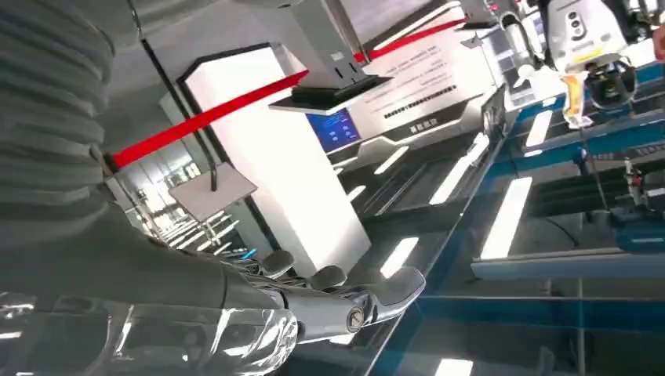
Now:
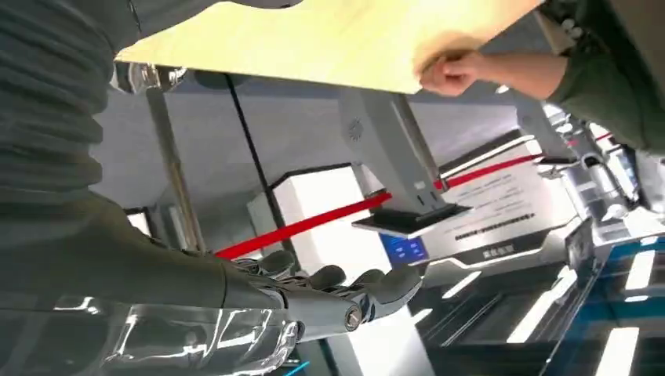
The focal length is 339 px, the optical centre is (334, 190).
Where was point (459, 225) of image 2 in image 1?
[388, 103]
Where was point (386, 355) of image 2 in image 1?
[325, 231]
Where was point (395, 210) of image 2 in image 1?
[313, 86]
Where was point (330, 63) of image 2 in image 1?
out of view
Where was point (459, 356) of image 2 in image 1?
[391, 221]
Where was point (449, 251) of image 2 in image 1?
[379, 129]
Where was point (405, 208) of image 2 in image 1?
[323, 84]
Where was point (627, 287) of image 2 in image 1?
[527, 144]
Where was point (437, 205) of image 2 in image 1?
[357, 77]
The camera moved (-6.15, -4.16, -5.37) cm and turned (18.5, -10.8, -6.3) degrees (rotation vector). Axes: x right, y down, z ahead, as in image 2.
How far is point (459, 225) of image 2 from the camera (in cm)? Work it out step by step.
In image 1: (388, 103)
Lens distortion: small
With the camera's turn undone = (388, 103) rotated by (-18.5, 10.8, 6.3) degrees = (458, 223)
Shift in y = 223 - 225 = -2 px, too small to triangulate
Estimated depth ~ 598.3 cm
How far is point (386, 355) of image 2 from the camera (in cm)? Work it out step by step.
In image 1: (325, 231)
Lens distortion: small
With the camera's turn undone = (325, 231) rotated by (-18.5, 10.8, 6.3) degrees = (381, 355)
Shift in x = 381 - 386 = -5 px, too small to triangulate
Estimated depth ~ 324.6 cm
